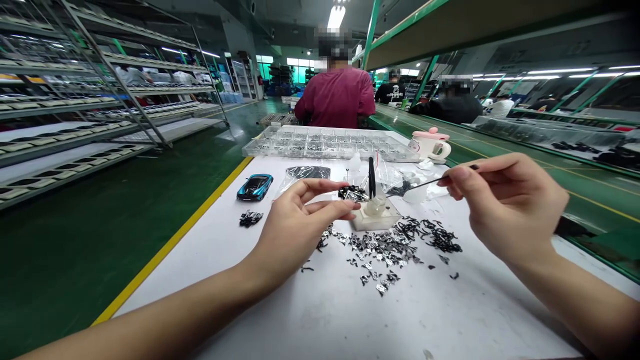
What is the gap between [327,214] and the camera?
133mm

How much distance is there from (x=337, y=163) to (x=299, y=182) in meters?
0.30

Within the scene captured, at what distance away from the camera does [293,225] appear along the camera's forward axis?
0.13 metres

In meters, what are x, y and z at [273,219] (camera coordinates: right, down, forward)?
(-0.046, 0.047, 0.140)

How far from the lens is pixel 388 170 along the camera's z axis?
0.36m

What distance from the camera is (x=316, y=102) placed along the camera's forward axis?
3.421 feet

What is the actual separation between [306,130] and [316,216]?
626 millimetres

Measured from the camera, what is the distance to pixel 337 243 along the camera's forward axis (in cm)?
22.5

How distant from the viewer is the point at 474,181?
0.421 feet

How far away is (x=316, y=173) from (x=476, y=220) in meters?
0.29

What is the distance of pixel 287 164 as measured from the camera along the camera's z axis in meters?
0.42

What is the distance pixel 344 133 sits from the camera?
670 millimetres

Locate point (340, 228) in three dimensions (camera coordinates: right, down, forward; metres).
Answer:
(0.022, 0.101, 0.249)

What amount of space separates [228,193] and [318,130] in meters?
0.51

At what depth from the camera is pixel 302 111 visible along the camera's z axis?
116.0 cm

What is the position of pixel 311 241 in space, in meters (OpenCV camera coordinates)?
(-0.011, 0.063, 0.123)
